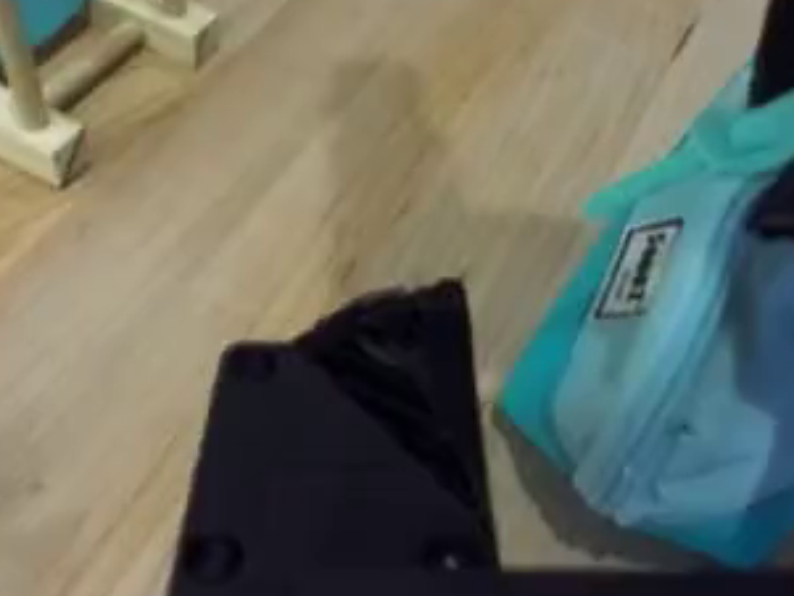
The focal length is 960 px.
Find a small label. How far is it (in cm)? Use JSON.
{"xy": [644, 251], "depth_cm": 22.2}
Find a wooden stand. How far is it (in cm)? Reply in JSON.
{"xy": [11, 117], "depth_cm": 28.5}
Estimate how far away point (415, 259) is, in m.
0.290
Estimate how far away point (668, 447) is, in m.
0.204
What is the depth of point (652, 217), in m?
0.224
